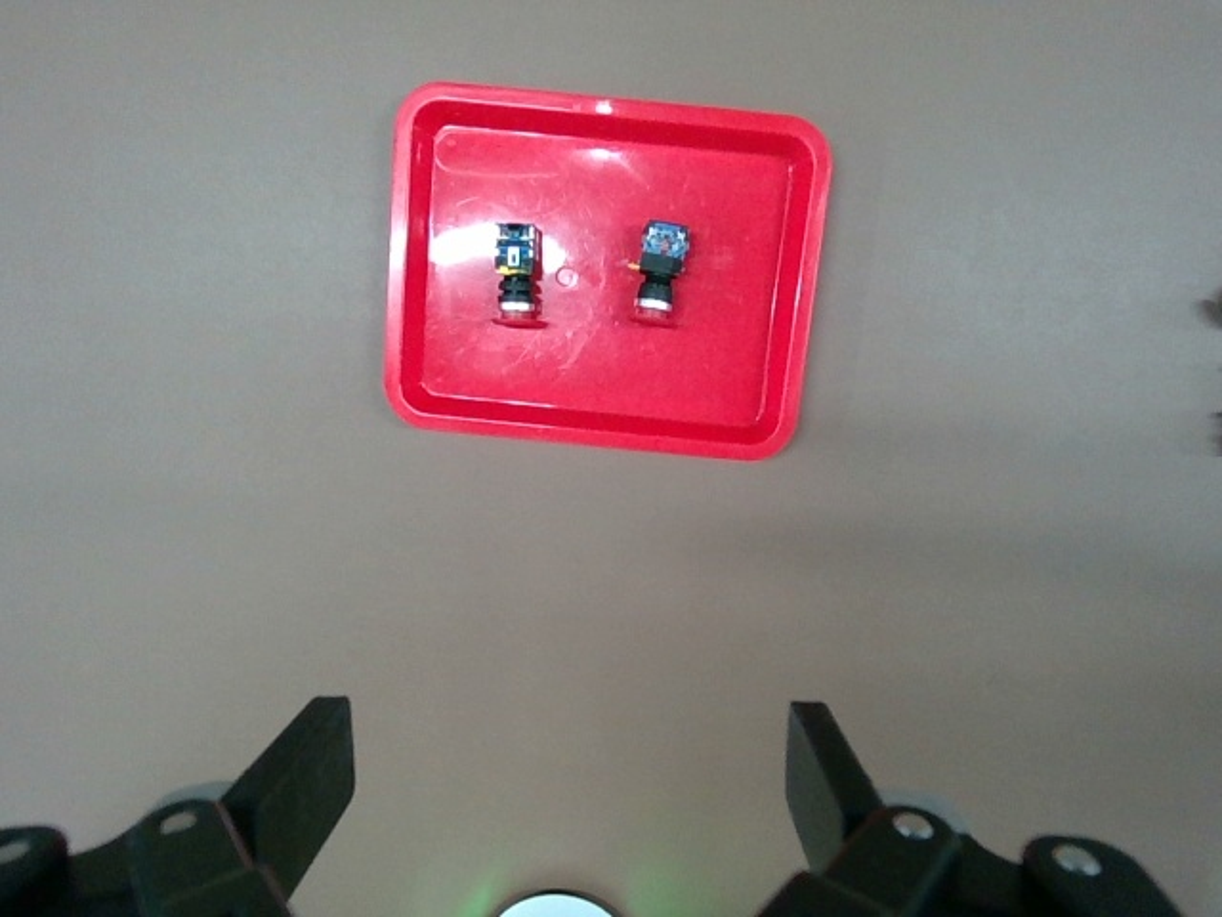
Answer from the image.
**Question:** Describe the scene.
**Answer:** A red rectangular tray with rounded corners sits on a plain grey surface. Inside it are two small parts with blue and black bodies and red ends, lying side by side. Two black gripper fingers reach in from the bottom of the view.

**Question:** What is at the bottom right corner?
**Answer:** A black gripper finger

**Question:** For this image, determine the depth of the red tray at (411, 251). Answer in a sentence.
**Answer:** From where the picture was taken, the red tray at (411, 251) is about 584 mm away.

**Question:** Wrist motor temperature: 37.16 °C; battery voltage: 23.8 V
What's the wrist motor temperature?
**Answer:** The wrist motor temperature is 37.16 °C.

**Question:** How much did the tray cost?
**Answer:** Can't tell from the photo

